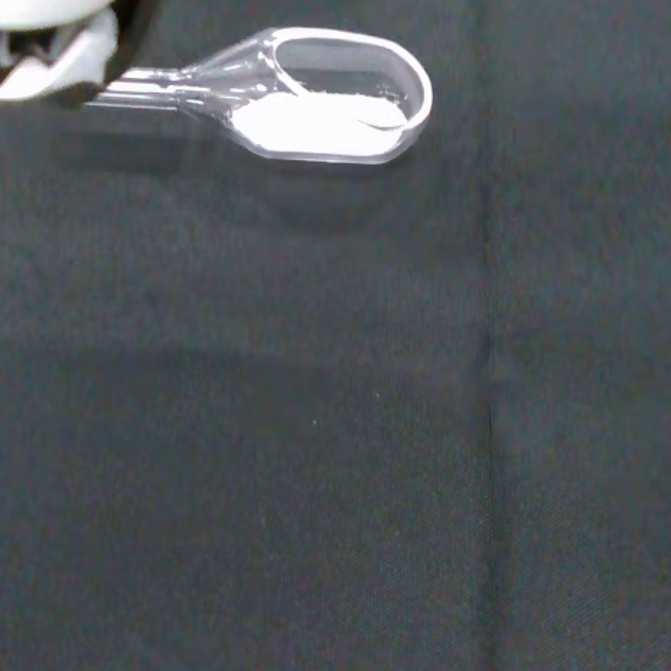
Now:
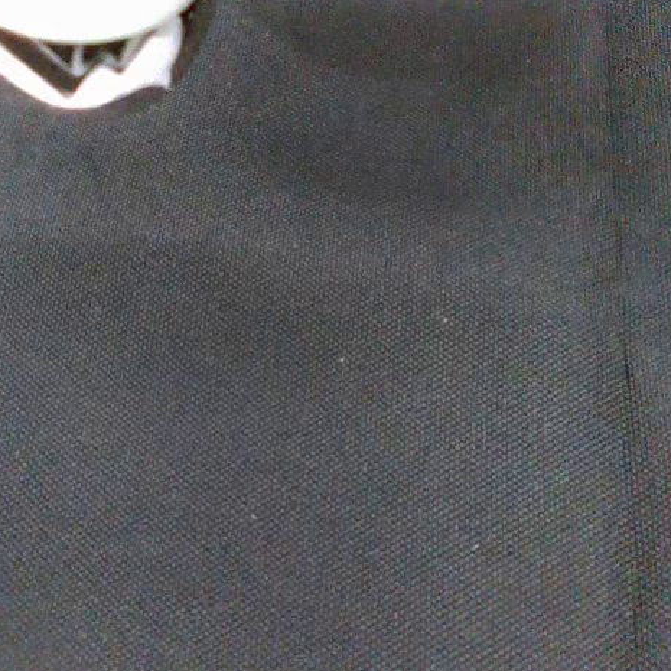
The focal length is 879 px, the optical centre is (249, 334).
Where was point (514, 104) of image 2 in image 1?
[422, 247]
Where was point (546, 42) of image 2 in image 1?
[443, 204]
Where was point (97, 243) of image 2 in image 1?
[155, 349]
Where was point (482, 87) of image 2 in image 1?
[401, 236]
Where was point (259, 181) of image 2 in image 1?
[257, 304]
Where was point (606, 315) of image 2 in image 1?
[478, 386]
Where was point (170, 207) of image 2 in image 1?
[201, 324]
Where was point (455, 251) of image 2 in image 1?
[384, 348]
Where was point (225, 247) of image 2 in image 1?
[237, 349]
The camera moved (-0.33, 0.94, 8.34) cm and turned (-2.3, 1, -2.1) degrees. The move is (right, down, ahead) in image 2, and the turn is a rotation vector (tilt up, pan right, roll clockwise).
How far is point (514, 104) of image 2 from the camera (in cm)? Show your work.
Match in image 1: (422, 247)
Lens distortion: small
Without the rotation = (422, 247) rotated by (2.3, -1, 2.1) degrees = (411, 218)
Disparity in y = 218 - 104 = 114 px
Pixels from centre = 218 - 334 = -116 px
Depth = (focal length × move down - pixels from centre × move ahead) / disparity = (879 × 0.94 - (-116) × 8.34) / 114 = (826.26 - (-967.44)) / 114 = 1793.7 / 114 = 15.7 cm
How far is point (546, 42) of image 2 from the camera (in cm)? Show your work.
Match in image 1: (443, 204)
Lens distortion: small
Without the rotation = (443, 204) rotated by (2.3, -1, 2.1) degrees = (433, 175)
Disparity in y = 175 - 42 = 133 px
Pixels from centre = 175 - 334 = -159 px
Depth = (focal length × move down - pixels from centre × move ahead) / disparity = (879 × 0.94 - (-159) × 8.34) / 133 = (826.26 - (-1326.06)) / 133 = 2152.32 / 133 = 16.2 cm
